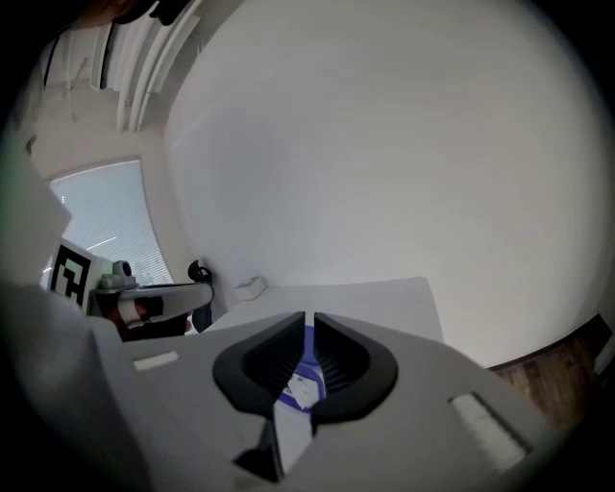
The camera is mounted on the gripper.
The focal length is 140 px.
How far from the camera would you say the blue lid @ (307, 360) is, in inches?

~8.5 inches

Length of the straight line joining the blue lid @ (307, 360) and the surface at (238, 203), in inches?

~26.2 inches

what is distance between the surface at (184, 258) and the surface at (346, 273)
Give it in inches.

~58.4 inches

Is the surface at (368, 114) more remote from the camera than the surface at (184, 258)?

No

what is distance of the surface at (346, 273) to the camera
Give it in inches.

~19.7 inches

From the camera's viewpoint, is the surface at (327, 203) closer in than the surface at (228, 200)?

Yes

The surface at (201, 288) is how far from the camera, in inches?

~5.6 inches

